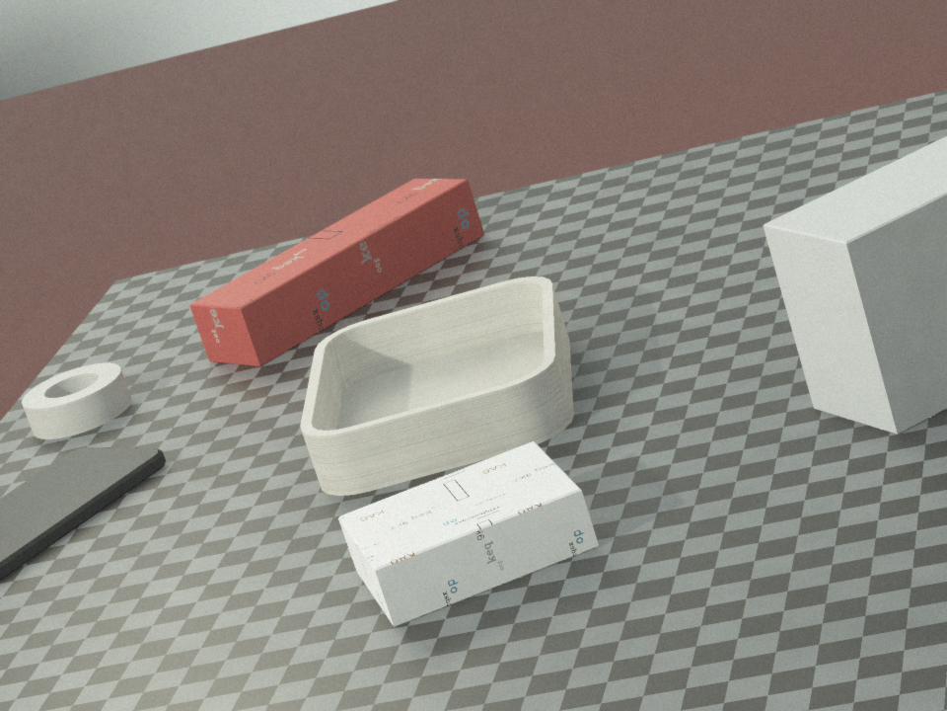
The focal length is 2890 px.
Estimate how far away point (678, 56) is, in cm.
513.1
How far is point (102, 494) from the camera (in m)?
1.472
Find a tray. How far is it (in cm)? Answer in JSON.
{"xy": [436, 371], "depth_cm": 150.8}
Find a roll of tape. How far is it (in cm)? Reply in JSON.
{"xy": [76, 401], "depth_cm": 159.1}
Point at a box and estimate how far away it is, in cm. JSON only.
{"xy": [336, 272], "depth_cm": 164.3}
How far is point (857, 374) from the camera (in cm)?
126.9
